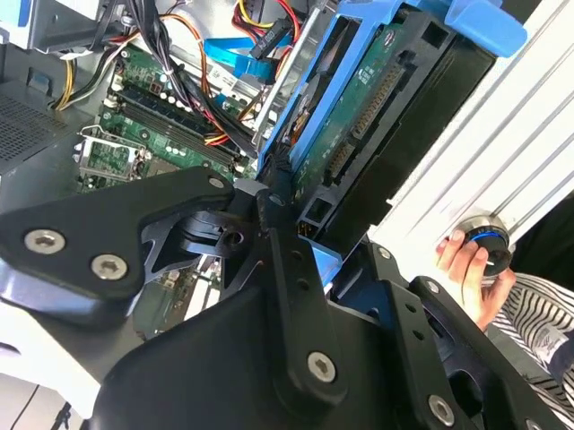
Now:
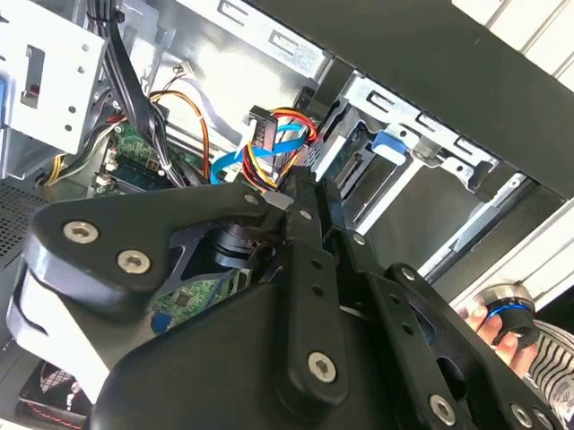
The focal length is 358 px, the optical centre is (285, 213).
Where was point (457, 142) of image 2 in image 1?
out of view
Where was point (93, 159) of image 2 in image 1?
[100, 87]
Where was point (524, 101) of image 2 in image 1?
out of view
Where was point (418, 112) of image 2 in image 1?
out of view
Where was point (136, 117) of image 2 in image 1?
[144, 8]
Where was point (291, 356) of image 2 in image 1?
on the gripper
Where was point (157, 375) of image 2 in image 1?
on the gripper
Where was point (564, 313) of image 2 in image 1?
[544, 267]
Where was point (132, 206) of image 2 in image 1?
on the gripper
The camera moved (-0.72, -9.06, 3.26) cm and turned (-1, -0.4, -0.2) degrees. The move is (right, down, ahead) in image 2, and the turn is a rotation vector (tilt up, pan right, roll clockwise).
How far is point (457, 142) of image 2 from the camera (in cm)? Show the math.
Match in image 1: out of view, so can't triangulate
Depth ≈ 16.0 cm
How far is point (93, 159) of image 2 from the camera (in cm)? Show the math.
Match in image 1: (100, 87)
Lens distortion: small
With the camera's turn undone = (100, 87) rotated by (1, 0.4, 0.2) degrees = (102, 80)
Disparity in y = 80 - 159 = -79 px
Pixels from centre = 80 - 213 = -133 px
Depth = (focal length × move down - pixels from centre × move ahead) / disparity = (358 × (-9.06) - (-133) × 3.26) / (-79) = (-3243.48 - (-433.58)) / (-79) = -2809.9 / (-79) = 35.6 cm
